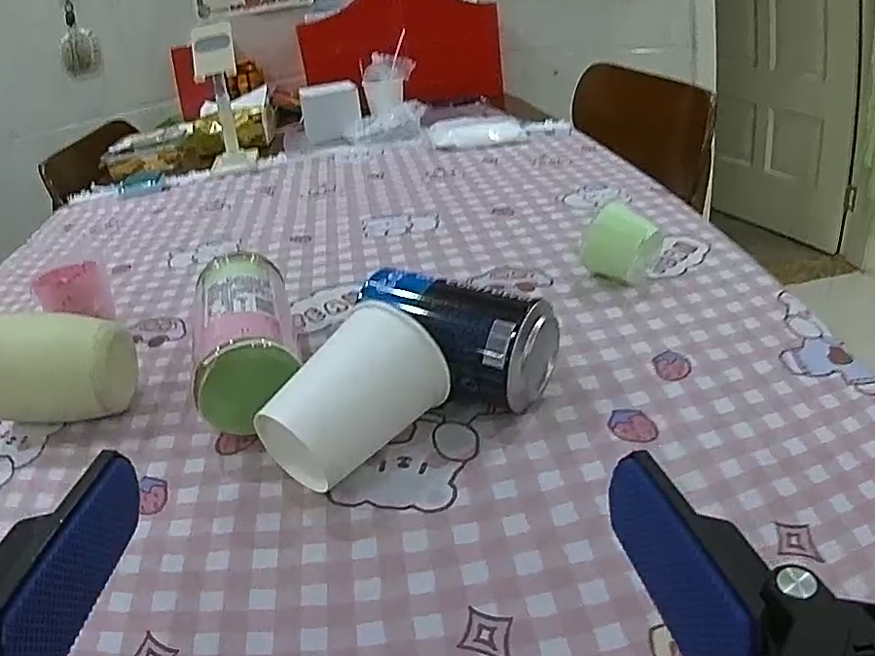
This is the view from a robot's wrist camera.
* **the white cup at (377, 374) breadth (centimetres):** 5.8
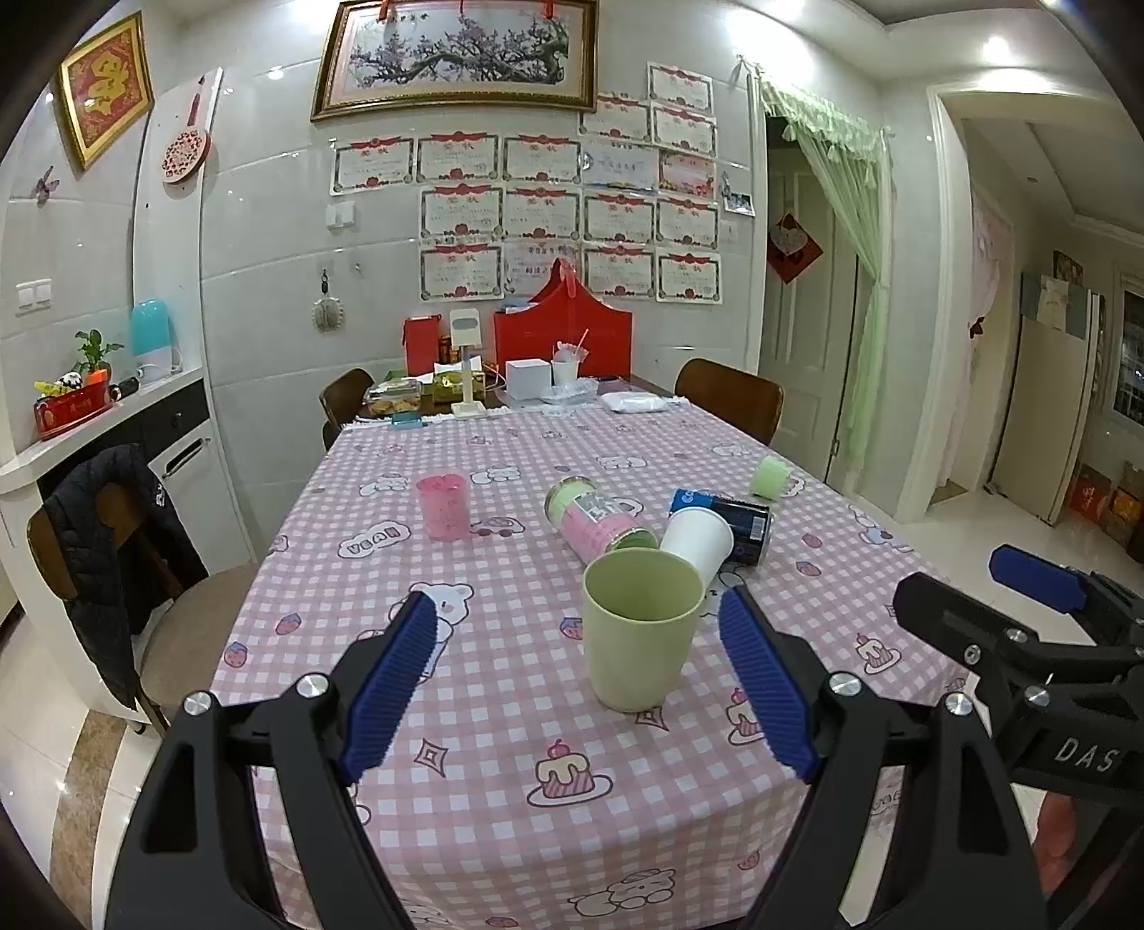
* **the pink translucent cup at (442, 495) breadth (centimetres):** 5.4
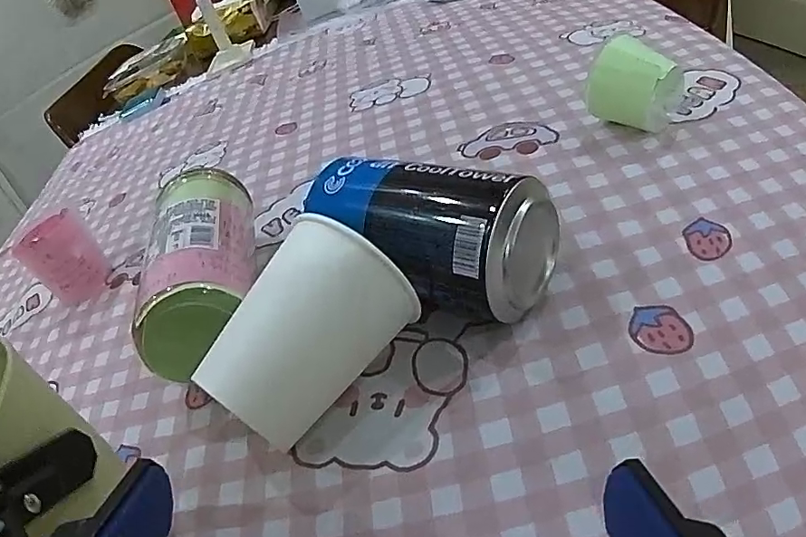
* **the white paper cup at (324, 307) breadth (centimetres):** 5.8
